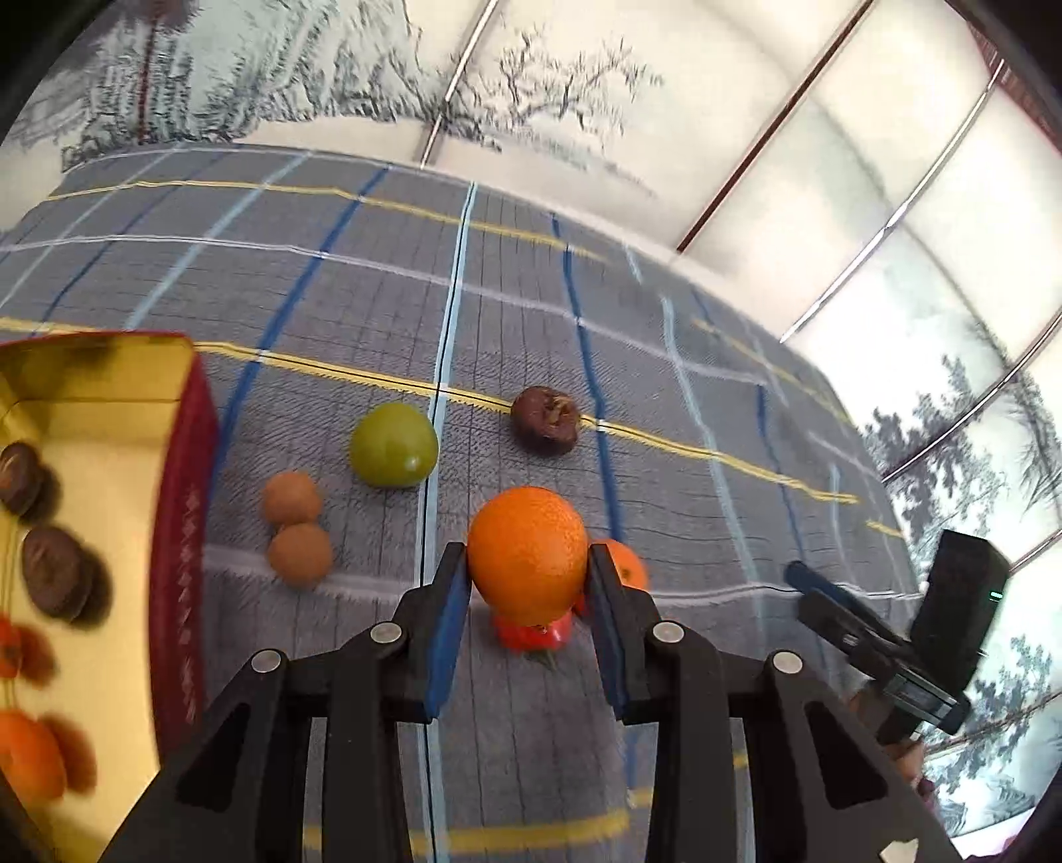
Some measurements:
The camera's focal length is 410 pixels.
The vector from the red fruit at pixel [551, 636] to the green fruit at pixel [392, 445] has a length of 9.8 cm.
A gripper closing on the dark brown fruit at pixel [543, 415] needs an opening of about 3.7 cm.
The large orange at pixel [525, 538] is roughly 3.2 cm across.
